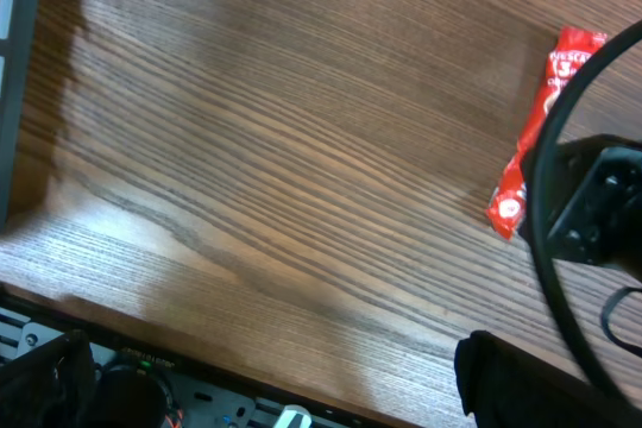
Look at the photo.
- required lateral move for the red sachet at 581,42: Right
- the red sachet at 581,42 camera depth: 10.6 inches
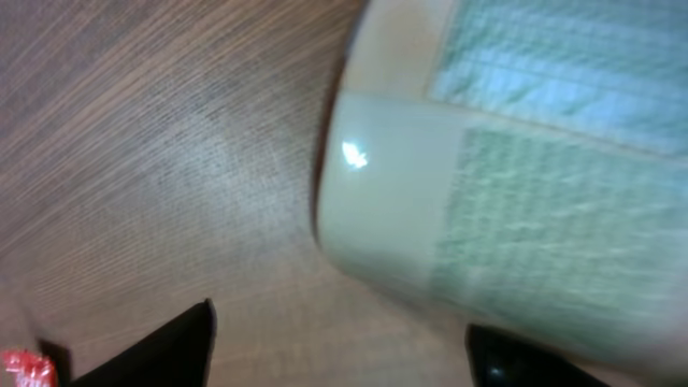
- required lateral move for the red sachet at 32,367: Left
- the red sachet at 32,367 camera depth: 7.7 inches
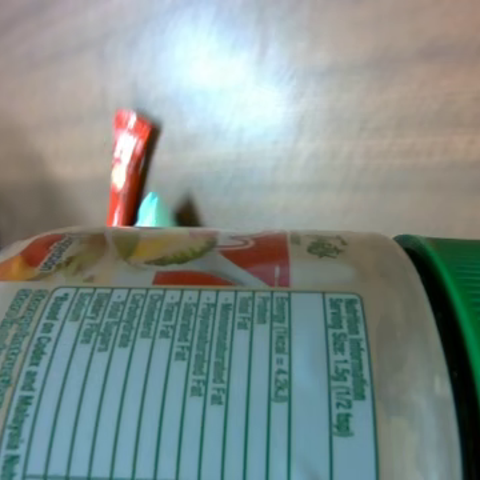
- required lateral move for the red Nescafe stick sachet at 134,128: Left
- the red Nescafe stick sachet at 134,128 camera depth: 13.0 inches
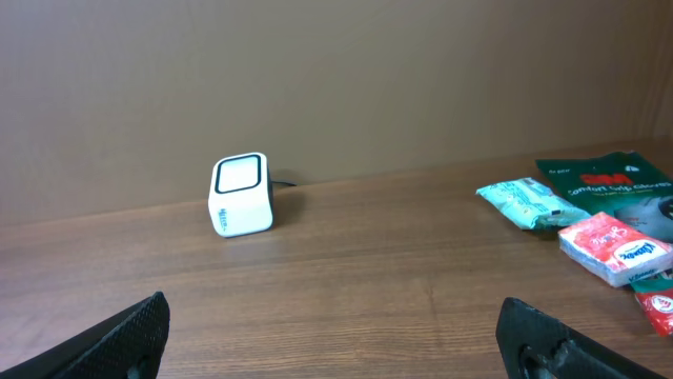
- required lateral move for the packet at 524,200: Right
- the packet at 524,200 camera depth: 16.4 inches
